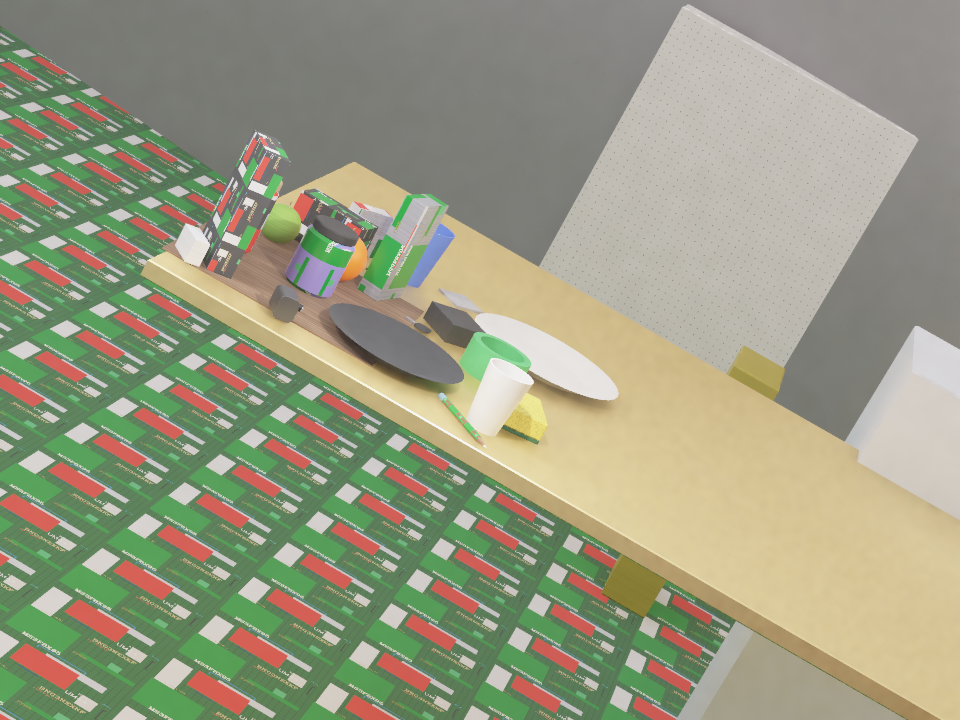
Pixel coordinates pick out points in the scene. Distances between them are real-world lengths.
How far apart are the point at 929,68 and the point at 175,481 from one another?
2.592 m

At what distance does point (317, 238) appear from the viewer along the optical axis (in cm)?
346.1

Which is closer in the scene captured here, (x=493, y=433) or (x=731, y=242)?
(x=493, y=433)

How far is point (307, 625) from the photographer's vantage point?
464.2cm

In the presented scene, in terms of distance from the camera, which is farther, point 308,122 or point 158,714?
point 308,122

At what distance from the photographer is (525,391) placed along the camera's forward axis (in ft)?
10.818

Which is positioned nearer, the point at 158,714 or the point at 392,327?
the point at 392,327

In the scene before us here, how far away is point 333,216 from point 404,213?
0.146m

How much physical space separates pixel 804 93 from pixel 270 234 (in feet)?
10.292

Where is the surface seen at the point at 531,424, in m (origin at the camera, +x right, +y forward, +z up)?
(0.074, 3.376, -0.093)

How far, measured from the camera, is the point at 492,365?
3.288m

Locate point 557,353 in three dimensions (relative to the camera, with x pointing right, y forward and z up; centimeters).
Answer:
(12.8, 385.9, 1.1)

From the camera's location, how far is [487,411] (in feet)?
10.815

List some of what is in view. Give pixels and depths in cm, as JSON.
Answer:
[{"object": "charger", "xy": [284, 303], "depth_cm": 329.9}, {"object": "box", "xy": [451, 324], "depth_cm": 362.3}]

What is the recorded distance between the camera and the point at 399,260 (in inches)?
142.59

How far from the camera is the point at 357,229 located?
3684 mm

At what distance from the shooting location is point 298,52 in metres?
7.207

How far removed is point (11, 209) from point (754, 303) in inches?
81.85
